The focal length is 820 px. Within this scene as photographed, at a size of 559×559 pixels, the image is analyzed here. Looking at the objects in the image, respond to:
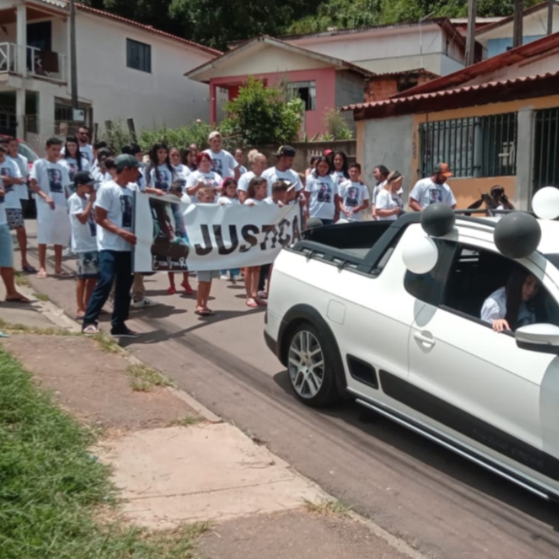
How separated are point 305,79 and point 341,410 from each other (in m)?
25.6

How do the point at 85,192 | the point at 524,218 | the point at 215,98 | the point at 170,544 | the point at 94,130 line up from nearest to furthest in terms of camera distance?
the point at 170,544 → the point at 524,218 → the point at 85,192 → the point at 94,130 → the point at 215,98

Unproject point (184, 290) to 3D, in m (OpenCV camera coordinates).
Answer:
(-1.22, 0.14, 10.54)

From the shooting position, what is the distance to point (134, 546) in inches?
140

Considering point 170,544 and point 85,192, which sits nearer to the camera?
point 170,544

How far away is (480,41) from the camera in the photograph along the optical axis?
35831 millimetres

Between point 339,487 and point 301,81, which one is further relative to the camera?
point 301,81

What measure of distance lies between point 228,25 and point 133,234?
35.0 metres

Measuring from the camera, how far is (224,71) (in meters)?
32.0

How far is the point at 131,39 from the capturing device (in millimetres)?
33217

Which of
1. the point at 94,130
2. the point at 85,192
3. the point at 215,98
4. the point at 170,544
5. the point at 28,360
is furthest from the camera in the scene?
the point at 215,98

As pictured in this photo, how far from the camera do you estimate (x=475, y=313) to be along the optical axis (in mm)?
4915

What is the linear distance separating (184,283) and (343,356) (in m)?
5.12

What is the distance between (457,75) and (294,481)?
14.2m

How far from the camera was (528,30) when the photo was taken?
37.9 metres

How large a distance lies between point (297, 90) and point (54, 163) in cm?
2055

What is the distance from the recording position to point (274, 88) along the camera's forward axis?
26548 millimetres

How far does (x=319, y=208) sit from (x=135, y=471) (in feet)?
22.8

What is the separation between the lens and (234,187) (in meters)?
10.7

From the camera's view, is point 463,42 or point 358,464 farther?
point 463,42

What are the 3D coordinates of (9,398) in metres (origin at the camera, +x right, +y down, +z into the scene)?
(-1.64, 0.73, 4.97)

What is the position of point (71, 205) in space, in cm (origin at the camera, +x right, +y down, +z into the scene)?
(-230, -82, 904)

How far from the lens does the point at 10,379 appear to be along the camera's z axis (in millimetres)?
5278
